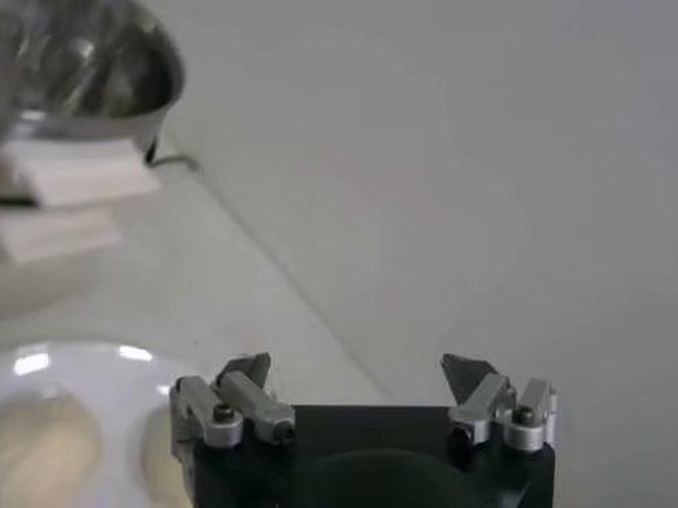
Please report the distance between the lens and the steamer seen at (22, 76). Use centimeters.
Approx. 33.7 centimeters
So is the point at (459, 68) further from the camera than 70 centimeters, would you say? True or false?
False
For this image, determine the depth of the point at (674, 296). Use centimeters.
Approx. 40.4 centimeters
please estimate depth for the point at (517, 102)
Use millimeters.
Approx. 444 millimeters
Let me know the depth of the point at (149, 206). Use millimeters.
Approx. 521 millimeters
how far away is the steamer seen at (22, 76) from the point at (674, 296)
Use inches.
Approx. 22.4 inches
